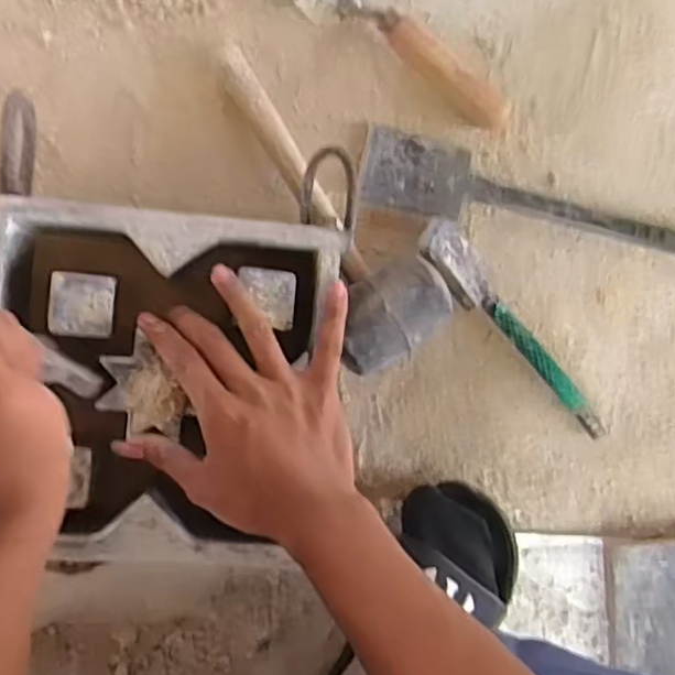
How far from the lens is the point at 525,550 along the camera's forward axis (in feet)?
2.10

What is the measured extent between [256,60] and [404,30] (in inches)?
5.04

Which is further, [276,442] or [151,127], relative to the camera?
[151,127]

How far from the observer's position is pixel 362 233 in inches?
24.87

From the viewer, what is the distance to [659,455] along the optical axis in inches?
26.73

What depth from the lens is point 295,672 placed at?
2.041 ft

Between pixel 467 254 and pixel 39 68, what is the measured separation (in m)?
0.39

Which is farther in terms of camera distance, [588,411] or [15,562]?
[588,411]

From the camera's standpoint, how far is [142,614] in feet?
1.94

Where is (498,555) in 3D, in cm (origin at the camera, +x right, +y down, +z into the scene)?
(13.8, 18.6, 62.3)

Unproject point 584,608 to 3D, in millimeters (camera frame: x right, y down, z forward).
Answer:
(222, 244, 658)

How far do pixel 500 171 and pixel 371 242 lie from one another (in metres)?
0.13

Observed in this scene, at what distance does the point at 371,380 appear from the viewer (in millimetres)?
625

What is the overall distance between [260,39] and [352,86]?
3.50 inches

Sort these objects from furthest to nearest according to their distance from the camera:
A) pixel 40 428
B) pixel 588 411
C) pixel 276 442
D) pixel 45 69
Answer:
1. pixel 588 411
2. pixel 45 69
3. pixel 276 442
4. pixel 40 428

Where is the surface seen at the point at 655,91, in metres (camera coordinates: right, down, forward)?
(0.300, -0.231, 0.681)

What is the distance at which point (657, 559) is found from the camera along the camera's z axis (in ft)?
2.15

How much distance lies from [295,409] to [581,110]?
1.362ft

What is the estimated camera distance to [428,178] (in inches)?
24.80

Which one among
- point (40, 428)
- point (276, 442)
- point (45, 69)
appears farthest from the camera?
point (45, 69)

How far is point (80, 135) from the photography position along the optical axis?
0.59m

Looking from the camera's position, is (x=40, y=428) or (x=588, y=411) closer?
(x=40, y=428)

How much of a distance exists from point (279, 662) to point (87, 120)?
0.48 m
